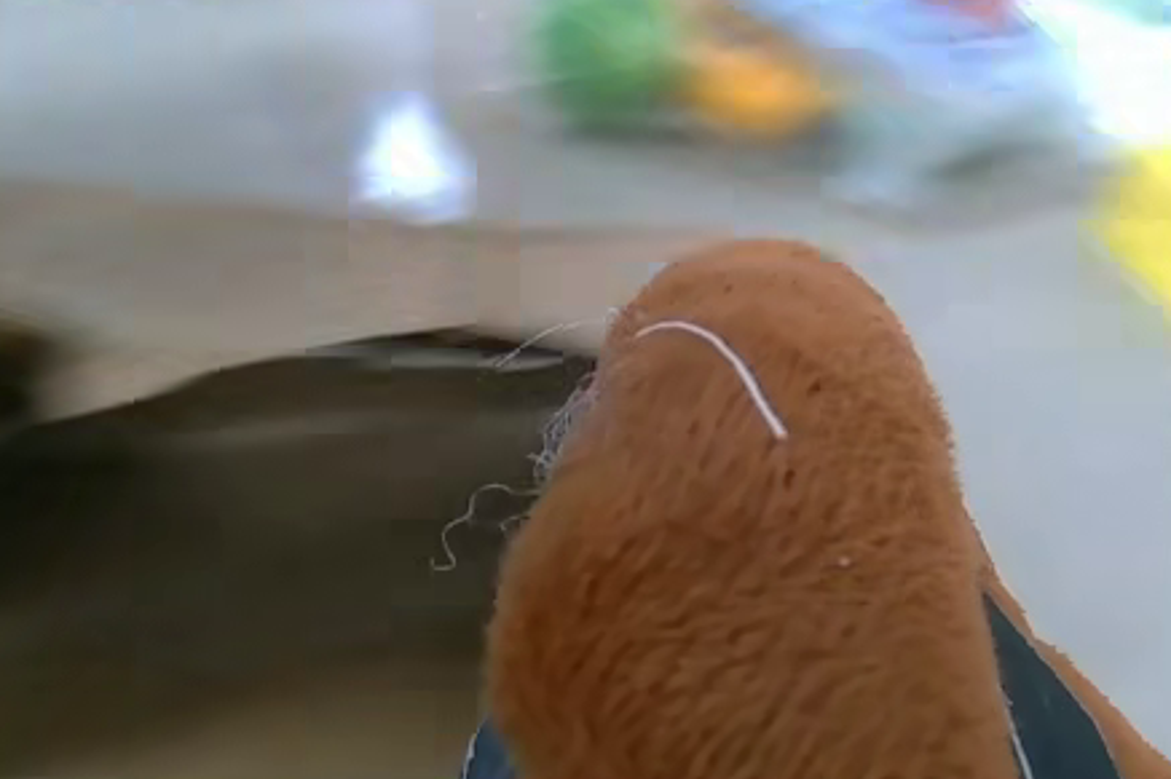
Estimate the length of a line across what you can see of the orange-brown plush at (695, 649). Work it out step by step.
True span ~ 2.9 cm
Opposite edges: (492, 661), (987, 632)
Apparent span = sqrt((987 - 492)**2 + (661 - 632)**2) = 496 px
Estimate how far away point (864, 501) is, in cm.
6.3
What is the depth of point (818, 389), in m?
0.067
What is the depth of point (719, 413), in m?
0.065
